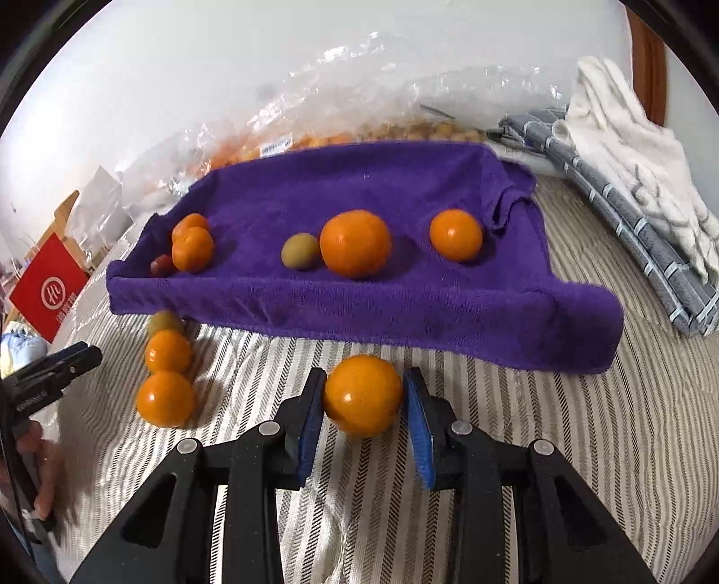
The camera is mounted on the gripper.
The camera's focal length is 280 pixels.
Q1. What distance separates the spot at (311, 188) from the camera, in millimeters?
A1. Depth: 259 mm.

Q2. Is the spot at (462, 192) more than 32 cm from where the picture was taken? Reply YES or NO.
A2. NO

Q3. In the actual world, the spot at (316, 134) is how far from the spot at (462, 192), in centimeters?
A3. Best guess: 21.9 cm.

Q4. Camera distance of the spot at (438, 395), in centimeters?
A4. The depth is 11.9 cm.

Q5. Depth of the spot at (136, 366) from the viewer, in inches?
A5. That's 6.1 in.

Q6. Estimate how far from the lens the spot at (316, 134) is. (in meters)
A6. About 0.309 m from the camera.

